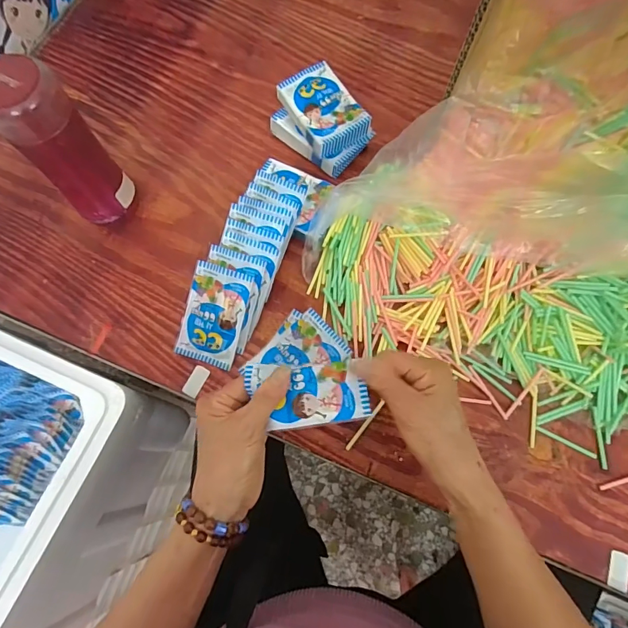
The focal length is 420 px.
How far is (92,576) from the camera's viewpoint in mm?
488

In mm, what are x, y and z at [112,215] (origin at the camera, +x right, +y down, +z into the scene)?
(-234, -114, 493)

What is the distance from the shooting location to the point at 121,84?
0.587 meters

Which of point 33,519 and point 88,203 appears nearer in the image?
point 33,519

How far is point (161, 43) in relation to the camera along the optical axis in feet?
2.012

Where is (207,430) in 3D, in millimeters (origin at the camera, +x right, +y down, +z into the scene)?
(-84, 92, 337)

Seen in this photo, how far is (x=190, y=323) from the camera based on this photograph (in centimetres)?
45.7

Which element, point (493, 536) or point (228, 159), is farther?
point (228, 159)

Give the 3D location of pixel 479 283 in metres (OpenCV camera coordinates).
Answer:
(0.176, -0.033, 0.452)

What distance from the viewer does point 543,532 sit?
398mm

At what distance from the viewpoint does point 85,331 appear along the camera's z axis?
0.473 metres

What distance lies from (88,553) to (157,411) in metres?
0.164

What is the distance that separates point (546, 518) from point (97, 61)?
78.3 cm

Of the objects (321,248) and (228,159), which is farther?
(228,159)

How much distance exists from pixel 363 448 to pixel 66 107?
0.421m

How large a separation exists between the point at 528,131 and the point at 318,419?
373mm

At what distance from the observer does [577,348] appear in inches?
16.93

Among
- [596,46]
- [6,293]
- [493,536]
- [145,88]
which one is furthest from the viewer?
[145,88]

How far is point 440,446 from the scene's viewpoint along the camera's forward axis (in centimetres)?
31.7

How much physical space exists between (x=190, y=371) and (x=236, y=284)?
0.108 meters

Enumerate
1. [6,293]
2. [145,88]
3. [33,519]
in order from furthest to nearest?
[145,88] > [6,293] > [33,519]

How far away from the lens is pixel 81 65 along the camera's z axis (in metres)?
0.591

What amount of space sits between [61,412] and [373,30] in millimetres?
688
